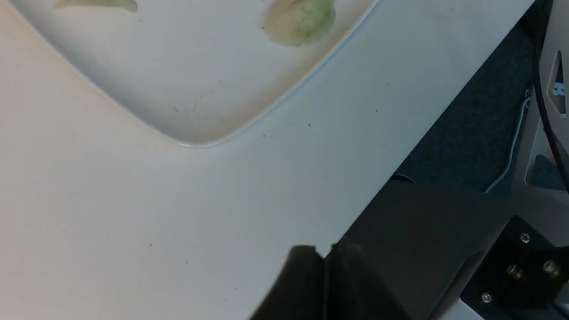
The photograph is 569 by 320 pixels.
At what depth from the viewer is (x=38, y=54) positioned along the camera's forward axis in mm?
390

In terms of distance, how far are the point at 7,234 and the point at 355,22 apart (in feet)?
0.866

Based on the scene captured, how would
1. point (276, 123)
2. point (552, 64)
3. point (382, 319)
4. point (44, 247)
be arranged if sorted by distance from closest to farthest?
1. point (382, 319)
2. point (44, 247)
3. point (276, 123)
4. point (552, 64)

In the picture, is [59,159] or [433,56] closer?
[59,159]

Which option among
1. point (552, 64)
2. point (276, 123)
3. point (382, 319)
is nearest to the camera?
point (382, 319)

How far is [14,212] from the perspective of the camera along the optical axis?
37.0 cm

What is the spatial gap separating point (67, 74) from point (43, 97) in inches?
0.80

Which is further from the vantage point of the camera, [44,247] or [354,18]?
[354,18]

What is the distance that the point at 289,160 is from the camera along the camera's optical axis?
40.7 cm

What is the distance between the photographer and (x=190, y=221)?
1.271 feet

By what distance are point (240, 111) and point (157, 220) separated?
0.089 meters

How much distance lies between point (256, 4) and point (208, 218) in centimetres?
15.3

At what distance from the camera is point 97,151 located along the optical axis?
385mm

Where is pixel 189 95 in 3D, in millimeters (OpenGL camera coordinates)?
(-63, 43, -400)

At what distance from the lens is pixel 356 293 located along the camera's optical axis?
0.306ft

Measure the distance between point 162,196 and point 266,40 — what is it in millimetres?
129

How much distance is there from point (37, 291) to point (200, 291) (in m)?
0.094

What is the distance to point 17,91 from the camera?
0.384 m

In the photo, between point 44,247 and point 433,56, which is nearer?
point 44,247

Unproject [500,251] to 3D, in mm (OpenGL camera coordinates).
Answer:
(142, -60, -390)

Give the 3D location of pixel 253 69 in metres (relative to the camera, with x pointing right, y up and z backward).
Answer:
(-0.021, 0.063, -0.412)

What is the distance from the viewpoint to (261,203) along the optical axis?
1.304ft

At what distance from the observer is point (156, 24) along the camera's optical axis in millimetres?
406
